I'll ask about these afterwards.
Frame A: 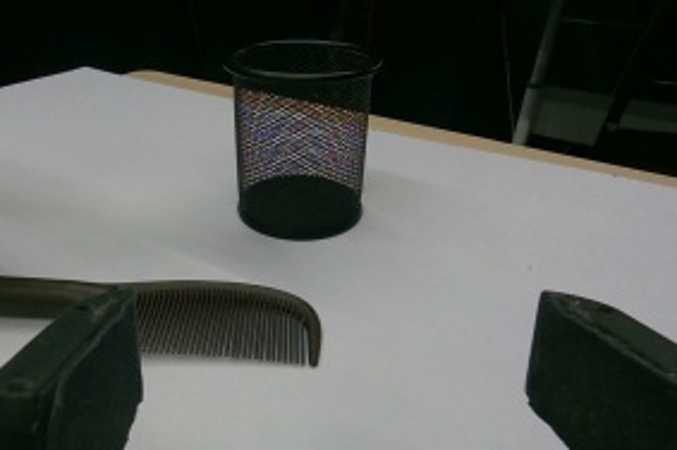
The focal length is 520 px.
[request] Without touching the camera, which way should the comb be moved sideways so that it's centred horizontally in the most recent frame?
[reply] right
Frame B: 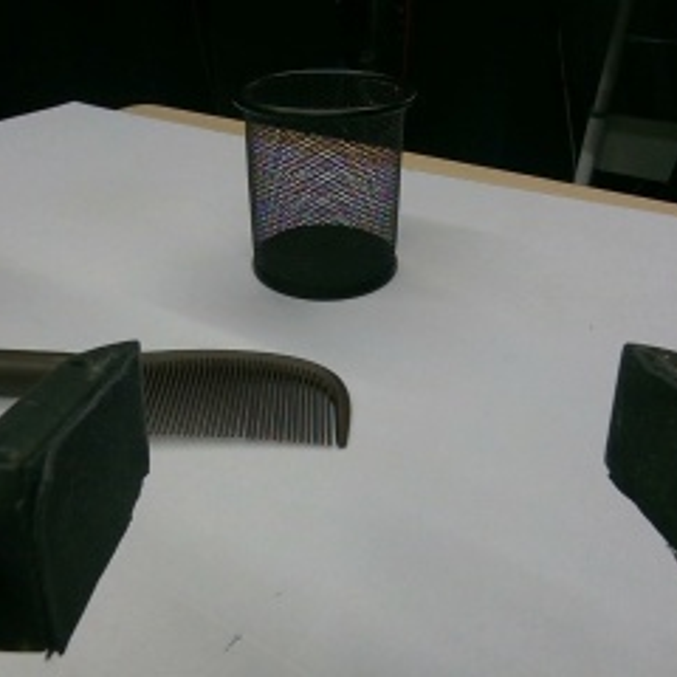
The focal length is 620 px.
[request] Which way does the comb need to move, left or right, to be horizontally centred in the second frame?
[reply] right
